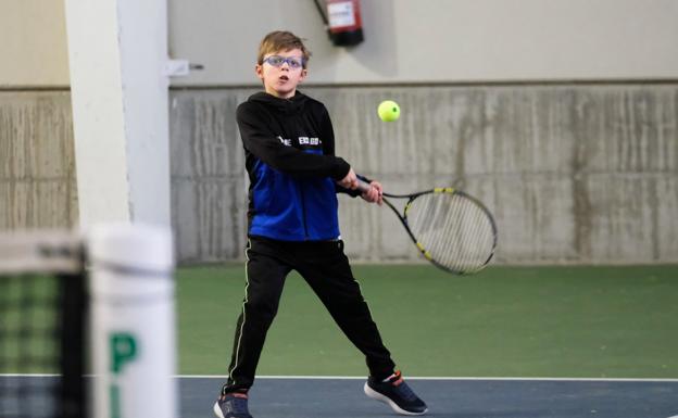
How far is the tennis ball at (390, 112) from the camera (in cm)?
1357.5
